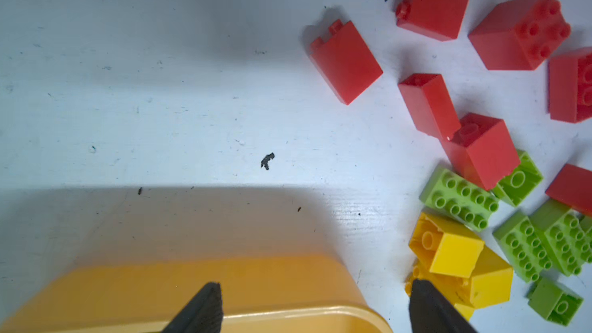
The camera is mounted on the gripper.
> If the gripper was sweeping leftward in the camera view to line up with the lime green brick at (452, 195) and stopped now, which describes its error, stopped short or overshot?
overshot
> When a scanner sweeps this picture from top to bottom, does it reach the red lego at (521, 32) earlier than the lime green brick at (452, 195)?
yes
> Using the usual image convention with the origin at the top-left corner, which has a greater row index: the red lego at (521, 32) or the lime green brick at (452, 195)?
the lime green brick
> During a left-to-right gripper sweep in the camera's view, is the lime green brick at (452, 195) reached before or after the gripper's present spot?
after
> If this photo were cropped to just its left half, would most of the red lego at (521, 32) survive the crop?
no
